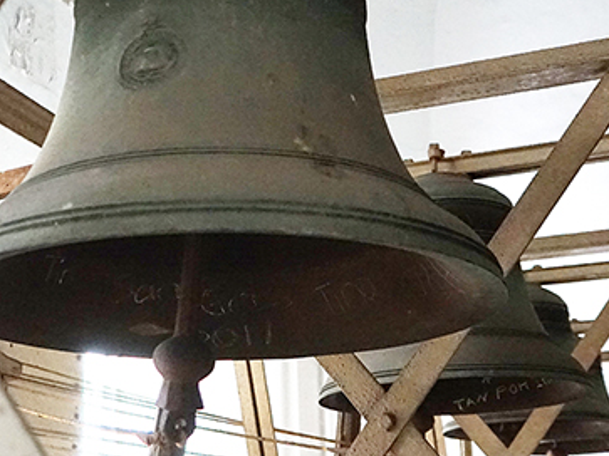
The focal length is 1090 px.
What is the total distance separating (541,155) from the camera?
2.39 m

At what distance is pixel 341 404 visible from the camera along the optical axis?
2.05 m

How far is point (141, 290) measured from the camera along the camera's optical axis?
135 centimetres

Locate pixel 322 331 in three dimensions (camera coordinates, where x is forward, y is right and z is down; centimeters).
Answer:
(132, 2, 12)

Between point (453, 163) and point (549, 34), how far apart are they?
3.10 metres

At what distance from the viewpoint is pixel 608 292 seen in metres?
5.23

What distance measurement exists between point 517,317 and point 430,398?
0.26 m

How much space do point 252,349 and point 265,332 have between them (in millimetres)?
30

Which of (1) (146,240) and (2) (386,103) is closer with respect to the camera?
(1) (146,240)

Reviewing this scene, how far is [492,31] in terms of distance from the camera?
17.9ft

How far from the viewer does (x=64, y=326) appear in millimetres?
1276

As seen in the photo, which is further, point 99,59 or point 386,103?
point 386,103

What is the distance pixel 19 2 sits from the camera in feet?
14.2

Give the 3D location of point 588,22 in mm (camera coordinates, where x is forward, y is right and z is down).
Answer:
(5268, 1338, -977)

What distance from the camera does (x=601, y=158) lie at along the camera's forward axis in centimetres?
243

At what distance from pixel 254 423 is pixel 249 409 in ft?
0.11

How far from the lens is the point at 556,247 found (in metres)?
3.17

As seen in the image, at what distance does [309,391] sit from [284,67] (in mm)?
4373

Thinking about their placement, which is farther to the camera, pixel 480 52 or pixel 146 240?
pixel 480 52

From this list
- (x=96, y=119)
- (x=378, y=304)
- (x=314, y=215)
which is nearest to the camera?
(x=314, y=215)

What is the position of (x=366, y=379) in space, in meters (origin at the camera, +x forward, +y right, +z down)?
(1.81, 0.10, 0.25)

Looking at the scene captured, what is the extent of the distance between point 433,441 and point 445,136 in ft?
6.14

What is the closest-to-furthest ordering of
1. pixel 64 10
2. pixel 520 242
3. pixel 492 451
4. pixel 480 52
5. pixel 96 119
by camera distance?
pixel 96 119 < pixel 520 242 < pixel 492 451 < pixel 64 10 < pixel 480 52
